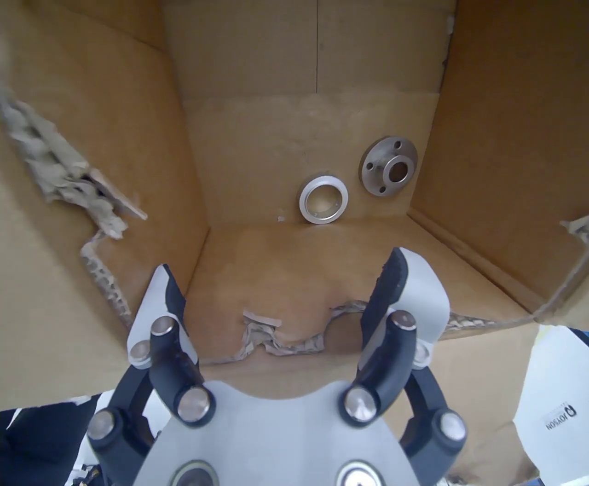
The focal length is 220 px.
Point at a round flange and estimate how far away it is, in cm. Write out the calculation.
Position in the image: (387, 167)
Opposite edges: (366, 188), (412, 142)
Size in the image = √((412 − 366)² + (188 − 142)²) = 65 px
True size ≈ 5.9 cm
Distance from the camera = focal length × true size / size in the image = 220 × 5.9 / 65 = 20.0 cm
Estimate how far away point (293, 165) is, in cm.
20.8
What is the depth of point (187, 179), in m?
0.173
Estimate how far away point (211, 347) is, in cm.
11.4
